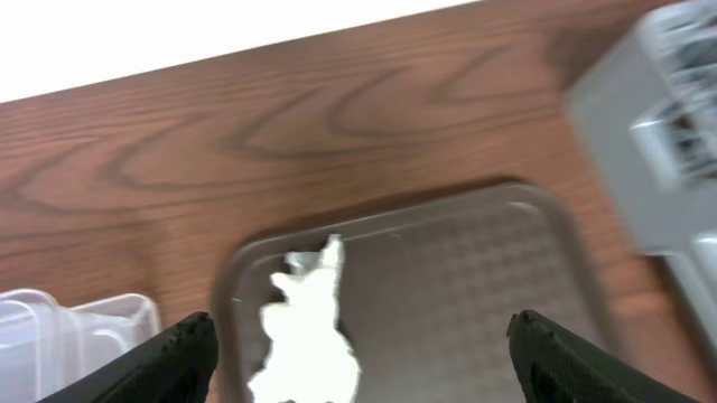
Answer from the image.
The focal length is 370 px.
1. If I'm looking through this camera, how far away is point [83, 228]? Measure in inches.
Roughly 12.0 inches
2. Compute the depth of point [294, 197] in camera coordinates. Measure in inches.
Roughly 12.5 inches
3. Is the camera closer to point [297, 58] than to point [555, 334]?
No
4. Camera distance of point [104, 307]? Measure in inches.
Roughly 10.9 inches
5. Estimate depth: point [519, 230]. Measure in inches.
Roughly 12.3 inches
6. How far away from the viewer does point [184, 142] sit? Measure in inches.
Roughly 13.1 inches
